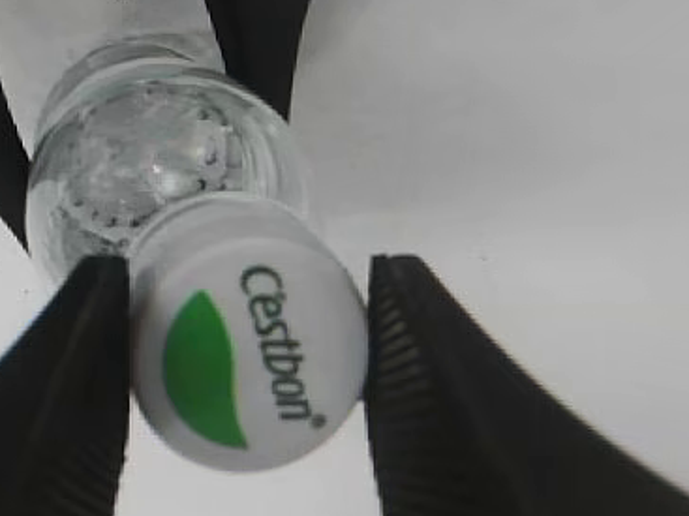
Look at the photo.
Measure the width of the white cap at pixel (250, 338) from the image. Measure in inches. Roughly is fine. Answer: Looks like 1 in.
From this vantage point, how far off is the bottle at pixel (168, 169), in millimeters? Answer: Its depth is about 167 mm.
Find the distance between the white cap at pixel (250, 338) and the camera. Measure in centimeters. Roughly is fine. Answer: Somewhere near 11 cm.
